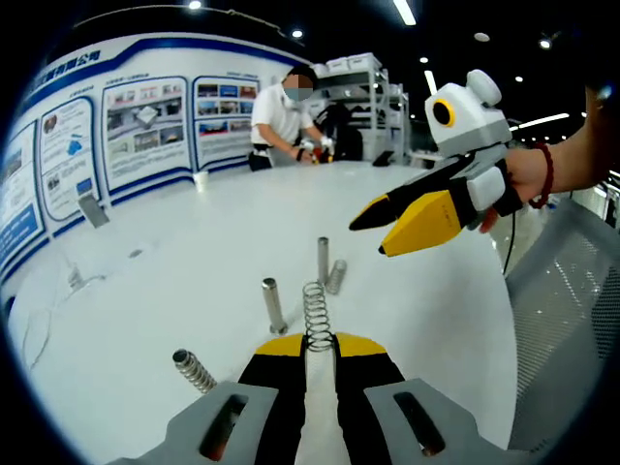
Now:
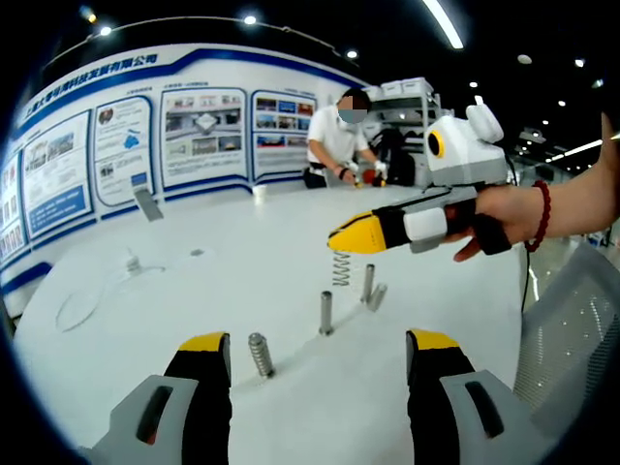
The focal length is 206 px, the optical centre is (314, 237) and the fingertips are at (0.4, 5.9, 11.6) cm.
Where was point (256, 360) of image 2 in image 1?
[188, 379]
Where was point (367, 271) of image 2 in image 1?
[320, 247]
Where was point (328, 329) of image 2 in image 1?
[282, 326]
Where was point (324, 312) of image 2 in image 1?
[271, 305]
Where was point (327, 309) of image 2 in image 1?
[275, 301]
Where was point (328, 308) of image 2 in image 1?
[276, 299]
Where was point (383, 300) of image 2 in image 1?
[344, 280]
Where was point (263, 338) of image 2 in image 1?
[191, 354]
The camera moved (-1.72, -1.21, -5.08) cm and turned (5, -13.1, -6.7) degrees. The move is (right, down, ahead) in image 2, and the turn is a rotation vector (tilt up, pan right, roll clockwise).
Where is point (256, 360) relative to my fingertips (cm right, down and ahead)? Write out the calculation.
Match in image 1: (188, 379)
Lens distortion: too large to triangulate
Depth ≈ 15.5 cm
Right of the camera ≈ -5.2 cm
Down from the camera ≈ 11.1 cm
Offset = (right, down, depth) - fingertips = (-5.2, 11.1, 15.5) - (0.4, 5.9, 11.6) = (-5.6, 5.2, 3.9) cm
If I closed now, would that point be between the fingertips? no
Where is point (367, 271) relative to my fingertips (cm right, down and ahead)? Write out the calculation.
Match in image 1: (320, 247)
Lens distortion: small
Without the rotation = (320, 247) rotated by (-5, 13.1, 6.7) degrees = (366, 269)
Shift in y = 269 - 271 = -2 px, too small to triangulate
Depth ≈ 25.8 cm
Right of the camera ≈ 6.9 cm
Down from the camera ≈ 4.5 cm
Offset = (right, down, depth) - fingertips = (6.9, 4.5, 25.8) - (0.4, 5.9, 11.6) = (6.5, -1.4, 14.2) cm
If I closed now, would that point be between the fingertips? no
